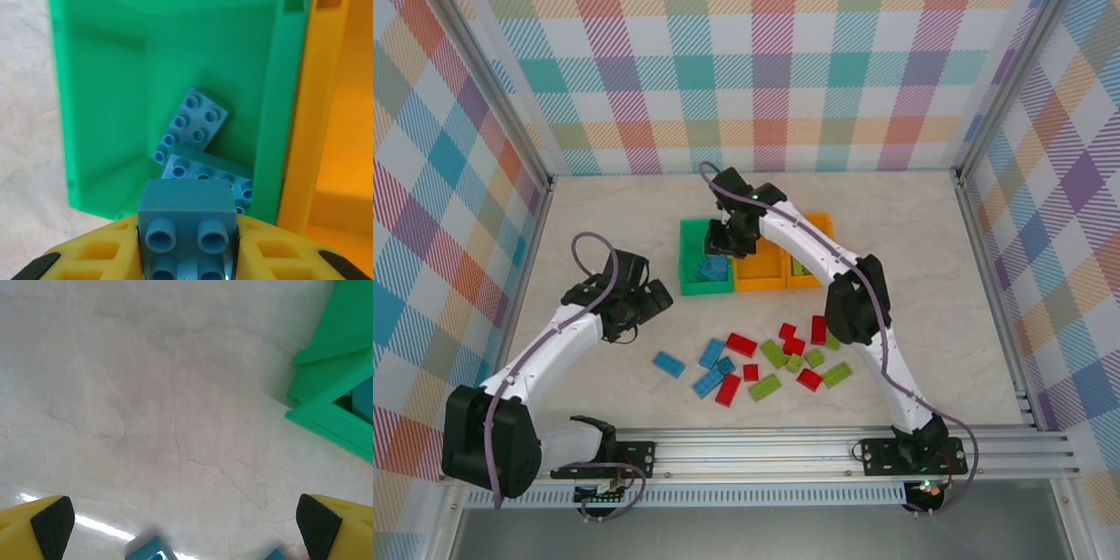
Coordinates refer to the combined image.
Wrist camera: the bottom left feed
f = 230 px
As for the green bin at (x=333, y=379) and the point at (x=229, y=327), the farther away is the point at (x=229, y=327).
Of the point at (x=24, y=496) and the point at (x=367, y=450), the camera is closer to the point at (x=24, y=496).
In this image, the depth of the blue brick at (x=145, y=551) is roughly 0.174 m.
